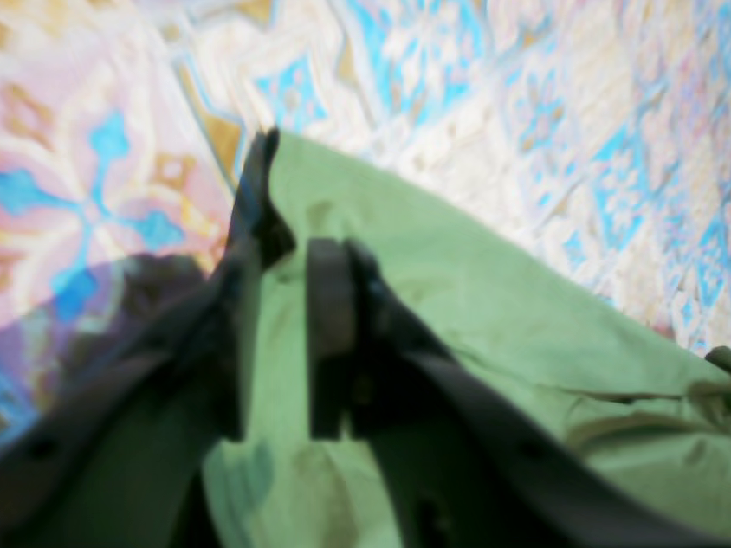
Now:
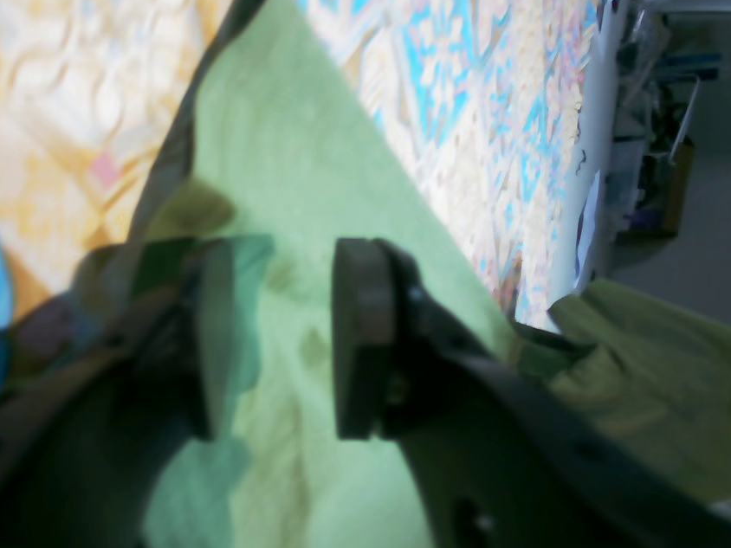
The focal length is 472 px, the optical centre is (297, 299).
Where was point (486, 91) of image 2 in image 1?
[659, 214]
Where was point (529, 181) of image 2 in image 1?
[710, 288]
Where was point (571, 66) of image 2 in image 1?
out of view
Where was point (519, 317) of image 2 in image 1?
hidden
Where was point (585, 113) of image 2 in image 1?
out of view
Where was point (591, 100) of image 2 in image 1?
out of view
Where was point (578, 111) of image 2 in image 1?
out of view
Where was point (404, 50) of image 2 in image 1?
[595, 192]
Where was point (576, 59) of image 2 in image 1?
out of view
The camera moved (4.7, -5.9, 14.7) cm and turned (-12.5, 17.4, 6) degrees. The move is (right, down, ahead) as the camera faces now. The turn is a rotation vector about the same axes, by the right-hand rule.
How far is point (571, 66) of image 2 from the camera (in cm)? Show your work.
Same point in image 1: out of view, so can't triangulate
Depth: about 51.7 cm
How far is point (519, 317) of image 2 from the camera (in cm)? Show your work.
Same point in image 1: hidden, so can't triangulate
Depth: about 47.2 cm
